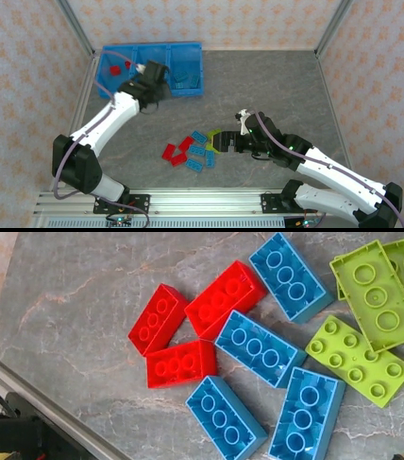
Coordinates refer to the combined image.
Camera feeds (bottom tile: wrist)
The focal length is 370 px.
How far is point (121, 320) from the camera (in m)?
0.406
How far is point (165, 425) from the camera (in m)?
0.344
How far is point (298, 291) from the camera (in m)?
0.266
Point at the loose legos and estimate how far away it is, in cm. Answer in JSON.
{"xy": [262, 347], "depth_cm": 26.9}
